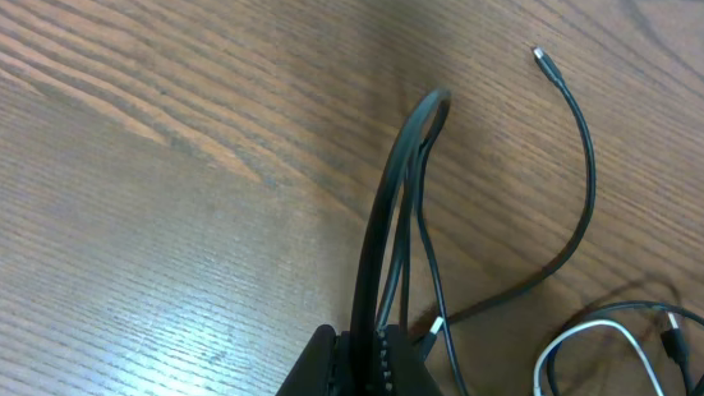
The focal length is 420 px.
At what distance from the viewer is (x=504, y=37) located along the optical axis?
0.300 metres

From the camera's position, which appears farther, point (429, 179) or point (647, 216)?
point (647, 216)

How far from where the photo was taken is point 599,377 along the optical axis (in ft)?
0.954

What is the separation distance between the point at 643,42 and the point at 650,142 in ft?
0.260

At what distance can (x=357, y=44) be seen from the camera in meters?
0.281

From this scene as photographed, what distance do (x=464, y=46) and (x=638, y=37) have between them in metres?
0.148

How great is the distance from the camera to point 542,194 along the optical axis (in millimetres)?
294

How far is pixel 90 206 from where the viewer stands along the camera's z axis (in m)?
0.245

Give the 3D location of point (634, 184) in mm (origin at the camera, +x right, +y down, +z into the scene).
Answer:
(215, -10, 308)

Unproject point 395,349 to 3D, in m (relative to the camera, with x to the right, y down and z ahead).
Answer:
(0.008, 0.029, 0.079)

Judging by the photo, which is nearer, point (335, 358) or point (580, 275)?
point (335, 358)

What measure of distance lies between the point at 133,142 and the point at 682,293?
40.4 cm

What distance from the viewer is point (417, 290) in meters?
0.274

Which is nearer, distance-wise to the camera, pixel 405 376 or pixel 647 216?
pixel 405 376

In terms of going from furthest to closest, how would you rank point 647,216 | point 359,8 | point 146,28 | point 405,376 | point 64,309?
point 647,216, point 359,8, point 146,28, point 64,309, point 405,376

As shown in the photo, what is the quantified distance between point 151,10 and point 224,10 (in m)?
0.044

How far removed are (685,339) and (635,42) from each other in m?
0.232

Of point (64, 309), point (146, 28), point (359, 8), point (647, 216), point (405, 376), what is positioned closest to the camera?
point (405, 376)

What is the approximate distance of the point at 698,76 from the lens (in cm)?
32.6

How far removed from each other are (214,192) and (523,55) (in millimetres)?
237

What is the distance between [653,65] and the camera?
0.320 meters

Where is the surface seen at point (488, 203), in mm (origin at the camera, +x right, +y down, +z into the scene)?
(95, 4, 287)

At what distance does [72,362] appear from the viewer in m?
0.237
